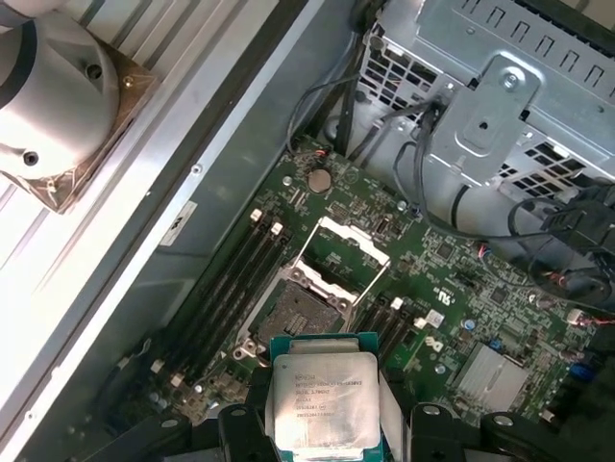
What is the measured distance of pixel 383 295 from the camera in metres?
0.309

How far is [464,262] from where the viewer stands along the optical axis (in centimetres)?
32.4

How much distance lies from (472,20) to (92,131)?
31.7 centimetres

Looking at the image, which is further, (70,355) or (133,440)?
(70,355)

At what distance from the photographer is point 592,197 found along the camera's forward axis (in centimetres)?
25.9

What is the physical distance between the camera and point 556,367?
316 millimetres

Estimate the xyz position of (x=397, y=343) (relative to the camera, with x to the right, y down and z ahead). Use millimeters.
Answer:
(75, 88, 311)

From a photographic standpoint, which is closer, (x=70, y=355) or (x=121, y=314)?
(x=70, y=355)

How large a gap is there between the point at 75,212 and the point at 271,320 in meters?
0.214

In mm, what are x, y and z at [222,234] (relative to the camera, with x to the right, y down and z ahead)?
(-70, -1, 322)

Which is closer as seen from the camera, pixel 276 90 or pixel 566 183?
pixel 276 90

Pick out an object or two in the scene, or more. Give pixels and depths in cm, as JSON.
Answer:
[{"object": "cpu cover", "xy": [342, 253], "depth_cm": 32.7}]

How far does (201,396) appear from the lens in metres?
0.319

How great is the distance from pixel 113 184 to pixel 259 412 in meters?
0.315

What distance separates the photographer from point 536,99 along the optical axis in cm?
25.0

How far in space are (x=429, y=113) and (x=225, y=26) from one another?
22.4 cm

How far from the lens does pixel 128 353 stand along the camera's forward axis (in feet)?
0.946

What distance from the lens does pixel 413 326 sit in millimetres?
307
